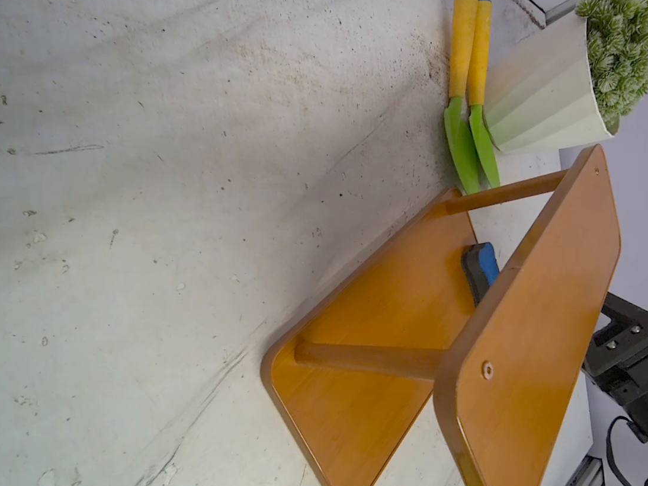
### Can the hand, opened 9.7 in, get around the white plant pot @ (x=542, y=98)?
yes

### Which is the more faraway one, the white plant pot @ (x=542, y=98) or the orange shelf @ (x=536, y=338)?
the white plant pot

